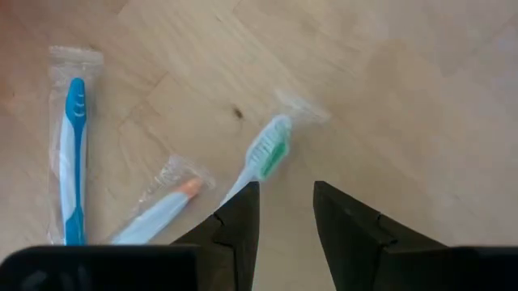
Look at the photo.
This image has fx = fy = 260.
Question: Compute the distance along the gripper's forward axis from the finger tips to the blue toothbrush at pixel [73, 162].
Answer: approximately 4.2 centimetres

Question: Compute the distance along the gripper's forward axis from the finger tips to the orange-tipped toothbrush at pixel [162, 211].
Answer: approximately 2.9 centimetres

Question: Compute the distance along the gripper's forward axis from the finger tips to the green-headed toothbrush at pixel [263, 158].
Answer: approximately 2.5 centimetres

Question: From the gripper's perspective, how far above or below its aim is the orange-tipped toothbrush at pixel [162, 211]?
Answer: 3.1 centimetres down

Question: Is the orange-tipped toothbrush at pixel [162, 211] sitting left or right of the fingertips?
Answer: left

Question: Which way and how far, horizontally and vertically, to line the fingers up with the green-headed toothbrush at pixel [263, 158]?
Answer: 0.9 centimetres to the left / 0.4 centimetres up

